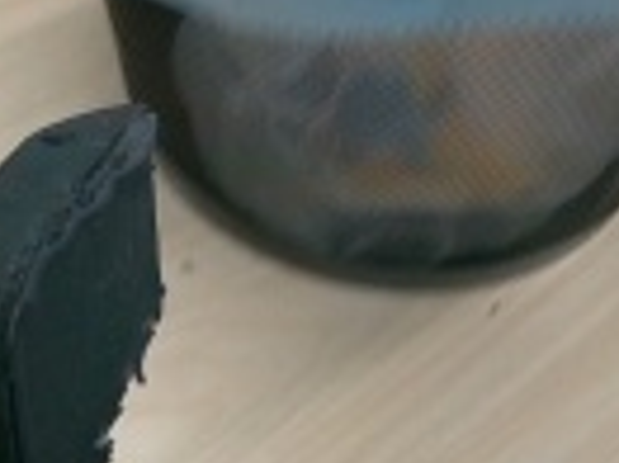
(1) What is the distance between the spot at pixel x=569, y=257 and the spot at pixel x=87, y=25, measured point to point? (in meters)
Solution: 0.186
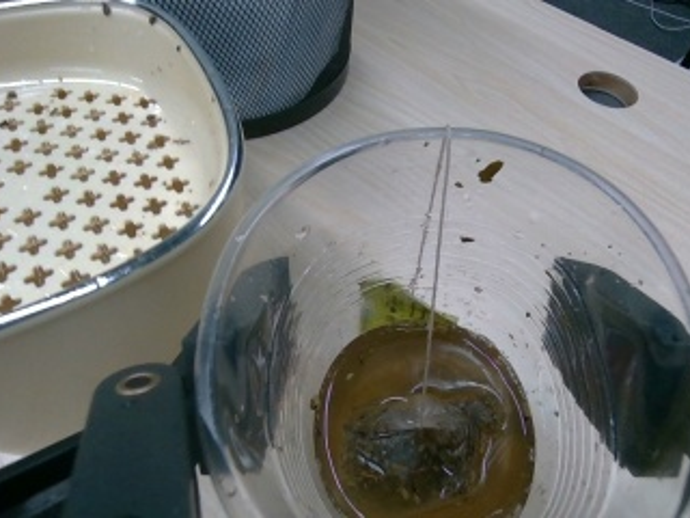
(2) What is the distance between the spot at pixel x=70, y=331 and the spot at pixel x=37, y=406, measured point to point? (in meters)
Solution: 0.037
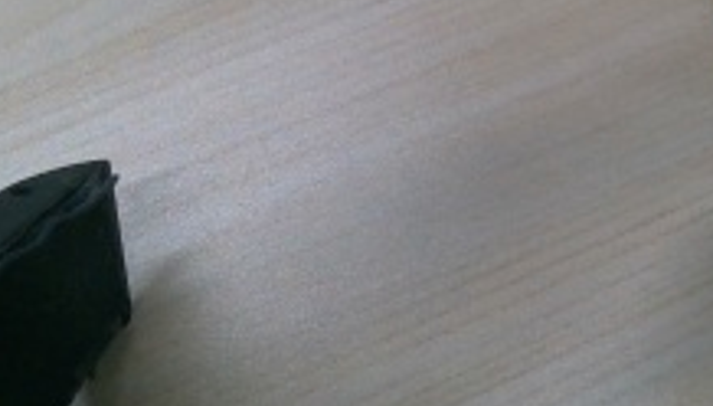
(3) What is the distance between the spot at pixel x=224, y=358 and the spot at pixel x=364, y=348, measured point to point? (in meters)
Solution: 0.019
